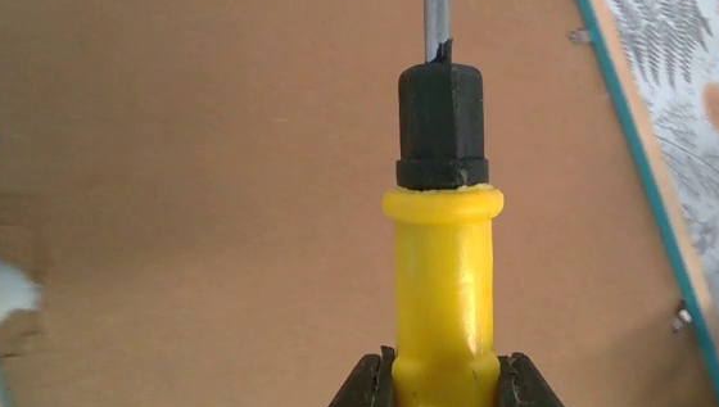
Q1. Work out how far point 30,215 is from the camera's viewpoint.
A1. 189 mm

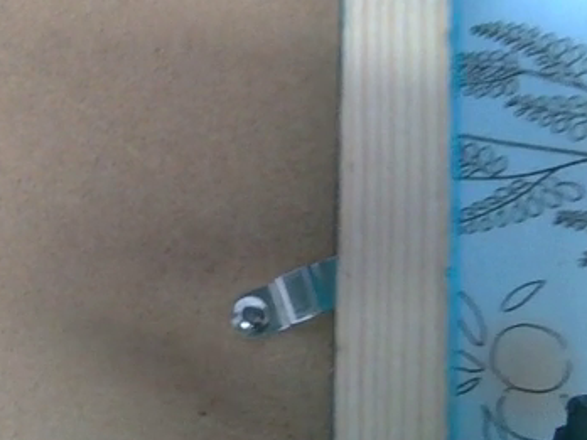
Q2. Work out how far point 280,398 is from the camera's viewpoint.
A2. 120 mm

